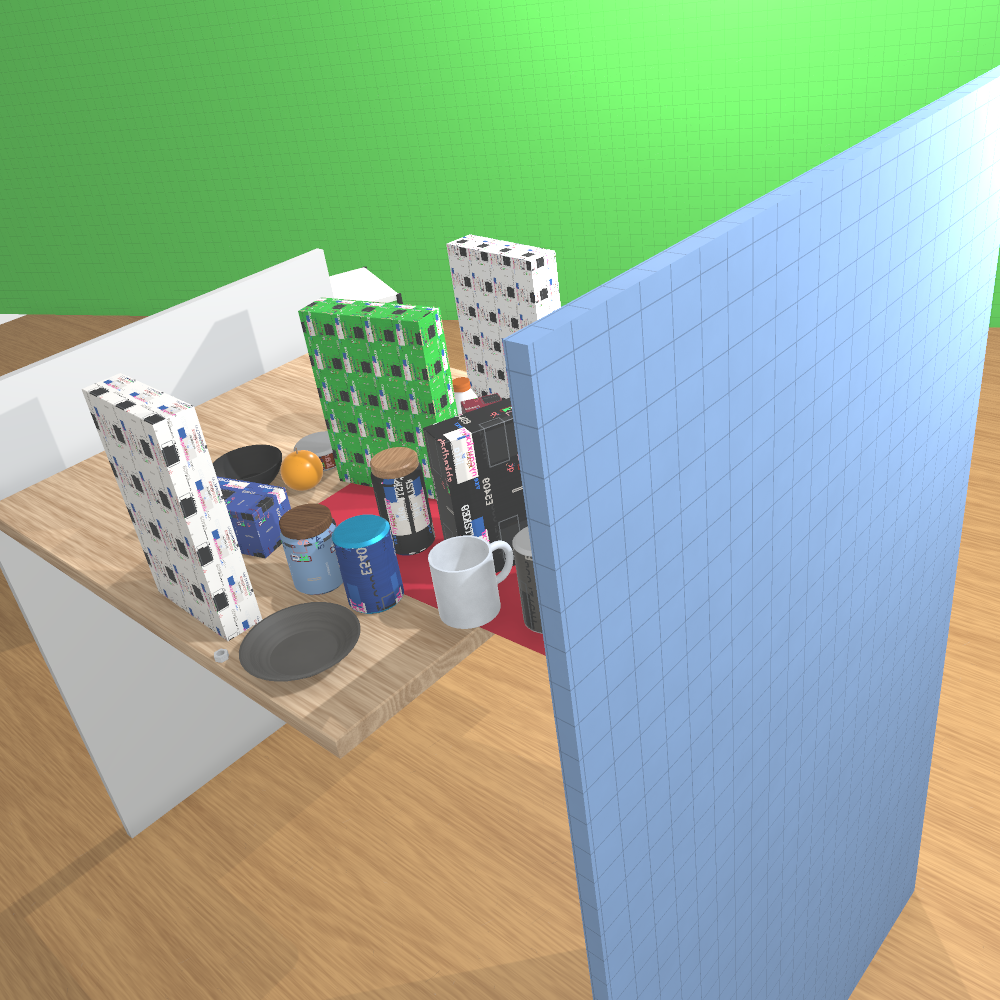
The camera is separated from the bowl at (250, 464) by 5.4 feet.
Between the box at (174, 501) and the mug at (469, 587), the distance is 1.2 feet.
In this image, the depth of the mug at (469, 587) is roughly 3.9 feet.
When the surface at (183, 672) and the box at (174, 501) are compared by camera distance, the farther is the surface at (183, 672).
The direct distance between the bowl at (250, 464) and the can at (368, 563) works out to 1.6 feet.
